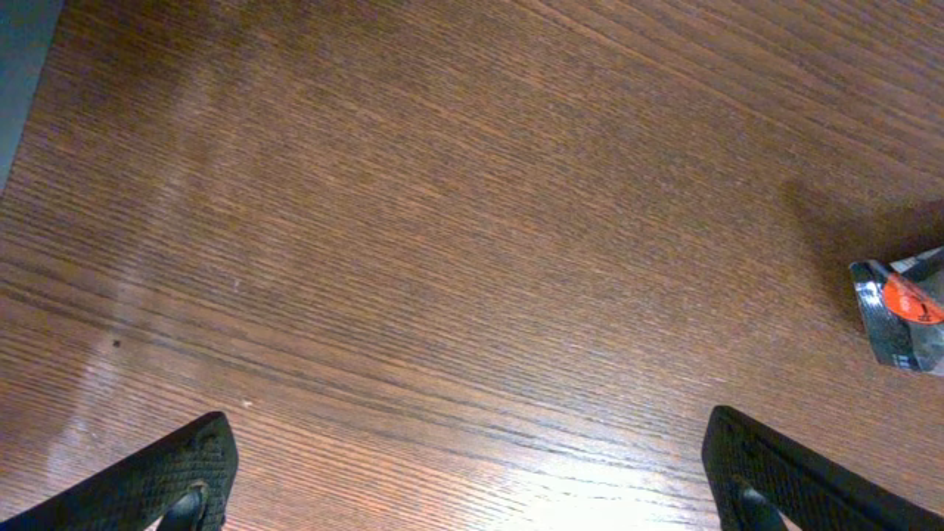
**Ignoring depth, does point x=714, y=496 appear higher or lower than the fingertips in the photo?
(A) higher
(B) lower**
(B)

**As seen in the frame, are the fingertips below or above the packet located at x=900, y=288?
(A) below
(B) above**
(A)

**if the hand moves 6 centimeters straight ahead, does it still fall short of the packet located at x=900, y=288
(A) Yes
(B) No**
(A)

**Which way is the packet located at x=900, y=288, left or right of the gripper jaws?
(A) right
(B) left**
(A)

